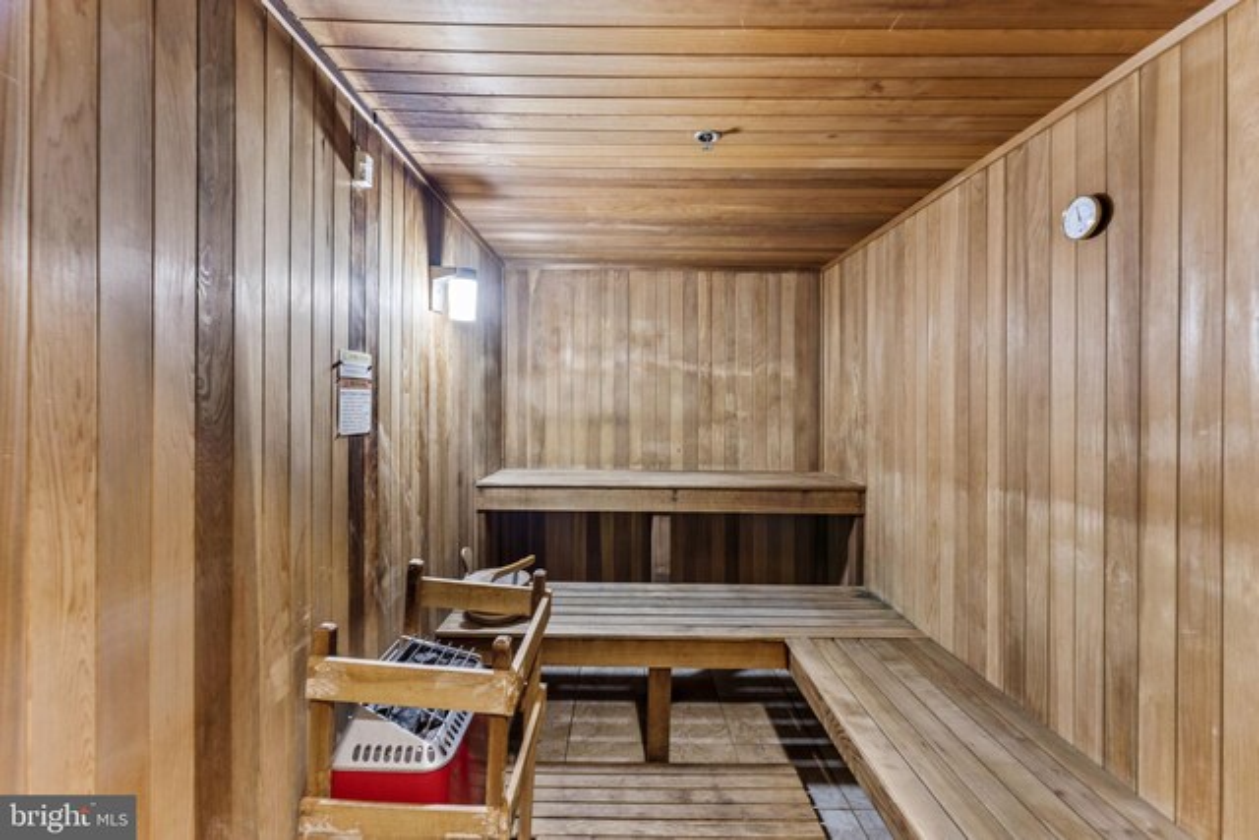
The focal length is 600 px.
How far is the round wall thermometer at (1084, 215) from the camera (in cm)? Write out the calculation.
Edge pixels: (1084, 194), (1084, 240)
Actual size ~ 12.3 cm
Size in pixels = 240 - 194 = 46 px
Depth = focal length * actual size / size in pixels = 600 * 12.3 / 46 = 160.4 cm
